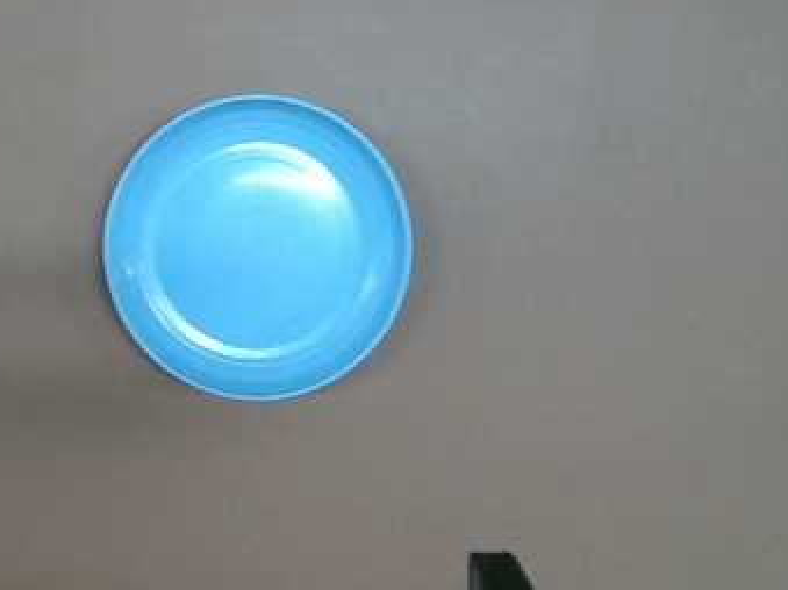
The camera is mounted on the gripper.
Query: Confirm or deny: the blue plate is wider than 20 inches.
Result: no
